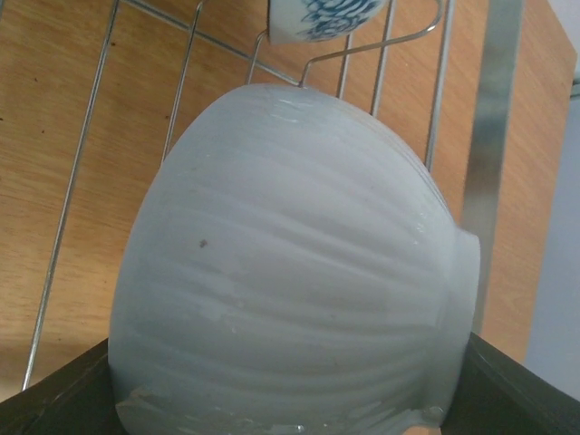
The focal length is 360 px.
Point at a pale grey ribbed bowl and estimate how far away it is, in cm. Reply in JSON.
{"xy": [290, 272], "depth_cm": 6.7}
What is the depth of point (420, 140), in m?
0.289
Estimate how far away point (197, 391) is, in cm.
6.7
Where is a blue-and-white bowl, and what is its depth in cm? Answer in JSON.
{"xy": [321, 18], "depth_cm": 12.2}
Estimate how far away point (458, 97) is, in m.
0.319
